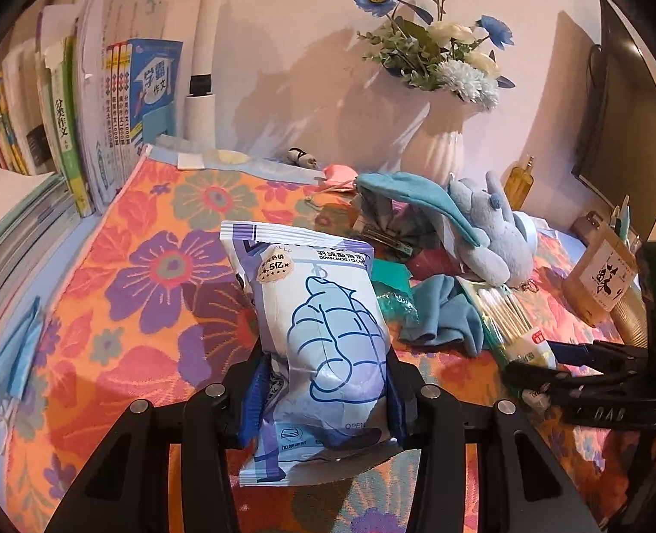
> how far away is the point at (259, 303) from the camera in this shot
Roughly 10.0 cm.
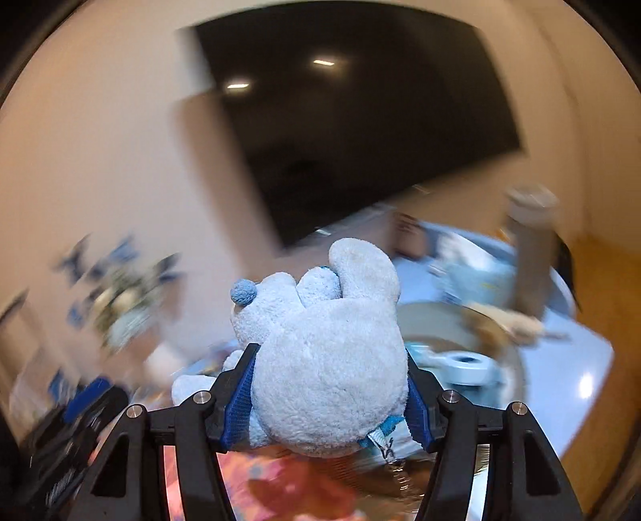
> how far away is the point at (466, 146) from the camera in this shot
Roughly 53.2 cm.
